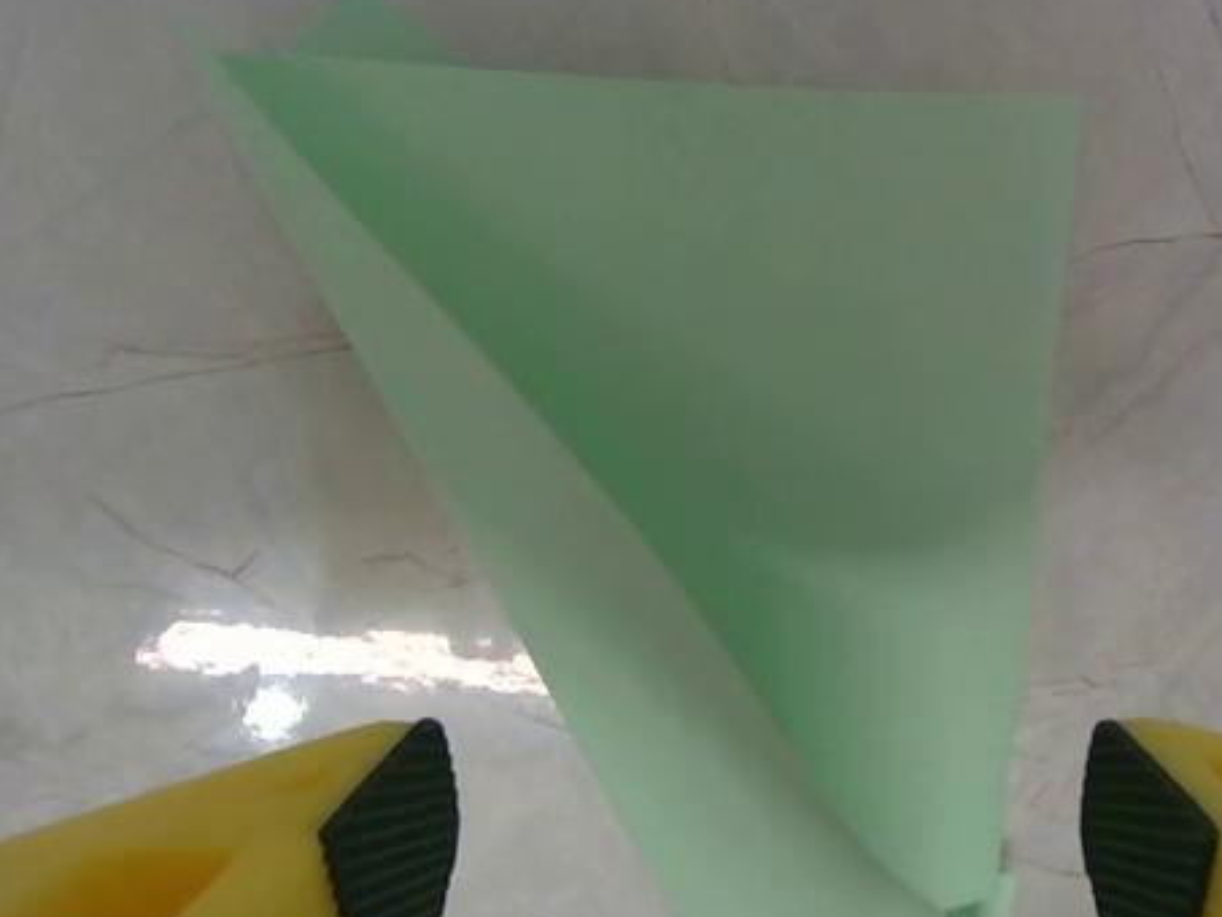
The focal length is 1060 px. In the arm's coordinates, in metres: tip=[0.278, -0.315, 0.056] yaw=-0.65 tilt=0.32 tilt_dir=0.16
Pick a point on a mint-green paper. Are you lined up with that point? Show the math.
Mint-green paper: at (708, 343)
Going straight down, the gripper lands at: (696, 609)
Offset right in the picture ≈ 0.002 m
Offset up in the picture ≈ 0.032 m
Picture right, in the arm's axes = (cos(yaw), sin(yaw)) = (cos(-0.65), sin(-0.65)) = (0.796, -0.605)
Picture up, in the arm's axes = (-sin(yaw), cos(yaw)) = (0.605, 0.796)
Move = offset right × picture right + offset up × picture up = 0.002 × (0.796, -0.605) + 0.032 × (0.605, 0.796) = (0.021, 0.024) m
New position = tip + move = (0.278, -0.315) + (0.021, 0.024) = (0.299, -0.291) m
Length of the move = √(0.021² + 0.024²) = 0.032 m
Lined up (within 0.02 m)? 0.032 ≥ 0.02, so no
